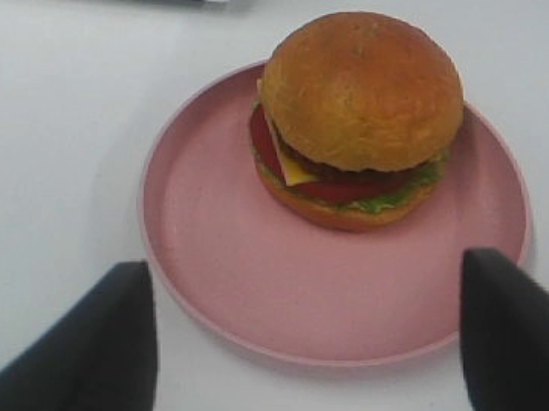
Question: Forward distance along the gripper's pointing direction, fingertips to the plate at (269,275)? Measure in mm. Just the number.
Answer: 241

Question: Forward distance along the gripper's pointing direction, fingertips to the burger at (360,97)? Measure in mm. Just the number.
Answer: 244

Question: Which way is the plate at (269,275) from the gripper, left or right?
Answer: left

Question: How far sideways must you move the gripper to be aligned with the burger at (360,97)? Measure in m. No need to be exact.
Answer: right: 0.03

